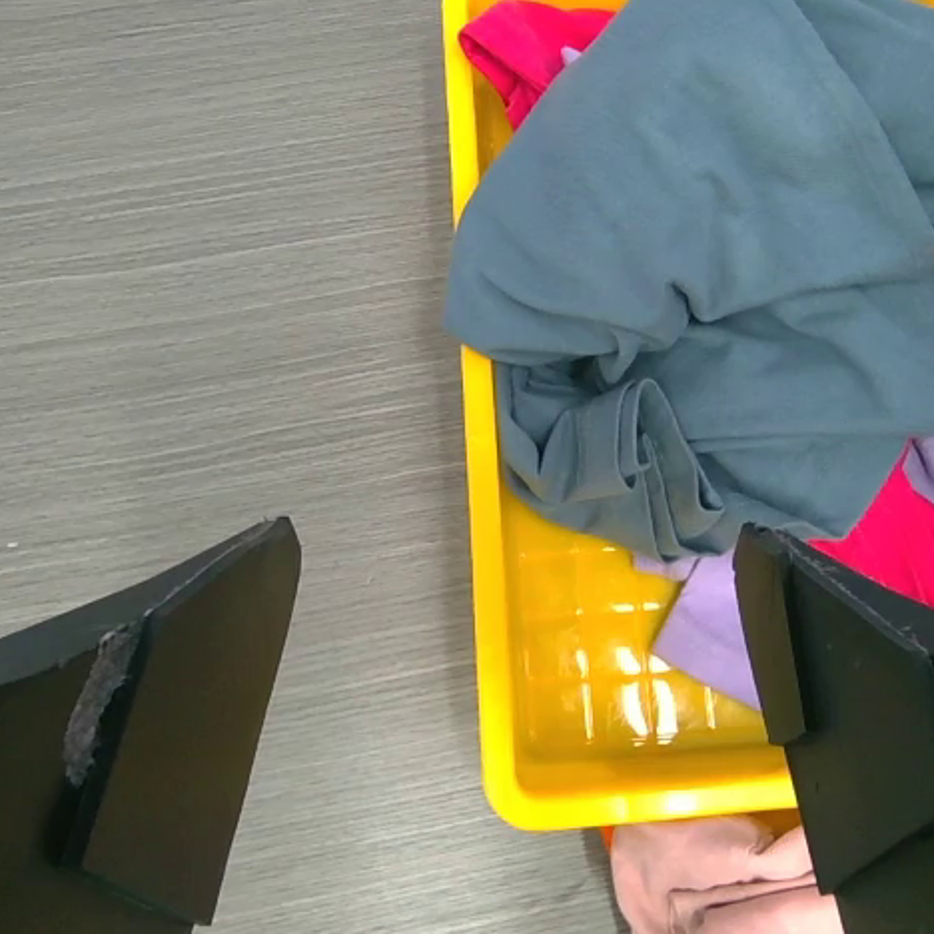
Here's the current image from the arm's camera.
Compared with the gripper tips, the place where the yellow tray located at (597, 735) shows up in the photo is lower.
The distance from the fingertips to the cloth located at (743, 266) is 180 millimeters.
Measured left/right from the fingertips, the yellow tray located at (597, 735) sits 31 millimeters right.
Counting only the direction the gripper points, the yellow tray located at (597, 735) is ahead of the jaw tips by 42 millimeters.
